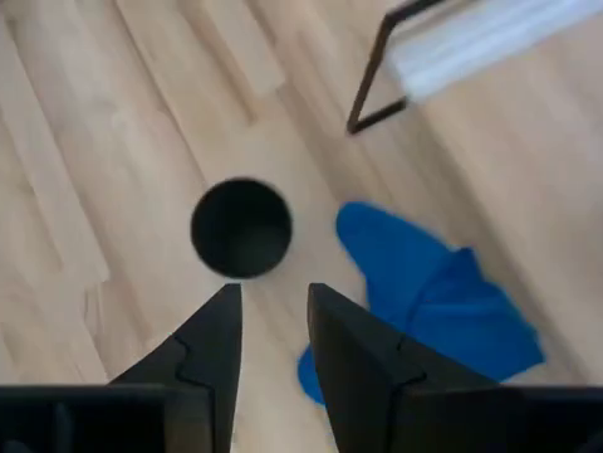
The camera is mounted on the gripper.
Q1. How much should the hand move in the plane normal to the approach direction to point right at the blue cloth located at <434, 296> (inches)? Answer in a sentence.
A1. The sideways and vertical offset from the gripper's axis to the blue cloth located at <434, 296> is 6.6 inches to the right and 5.4 inches down.

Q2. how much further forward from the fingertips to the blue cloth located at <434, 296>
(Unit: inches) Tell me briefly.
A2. 9.4 inches forward.

